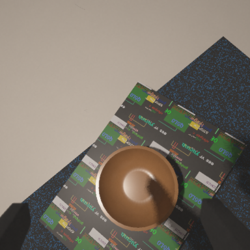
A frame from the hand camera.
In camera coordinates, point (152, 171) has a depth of 24 centimeters.
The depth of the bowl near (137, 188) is 24 centimeters.
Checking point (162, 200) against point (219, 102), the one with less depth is point (162, 200).
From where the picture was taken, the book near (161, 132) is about 25 centimeters away.
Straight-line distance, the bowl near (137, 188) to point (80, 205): 7 centimeters.
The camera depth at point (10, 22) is 36 centimeters.
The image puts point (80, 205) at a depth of 25 centimeters.
